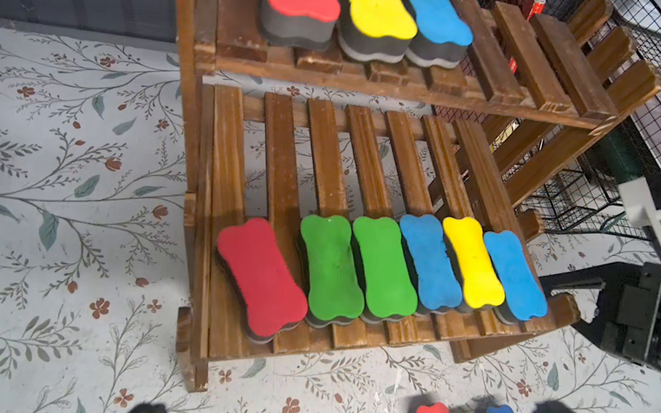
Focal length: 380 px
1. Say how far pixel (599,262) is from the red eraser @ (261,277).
0.58 m
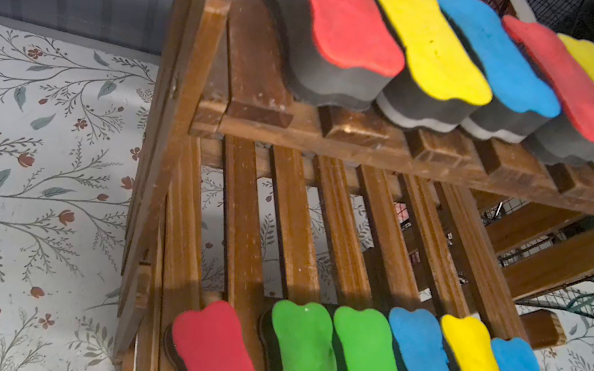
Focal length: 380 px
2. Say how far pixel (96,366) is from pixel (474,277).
0.31 m
